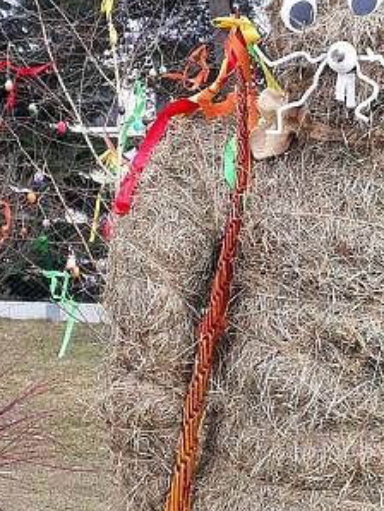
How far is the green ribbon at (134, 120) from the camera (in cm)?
471.5
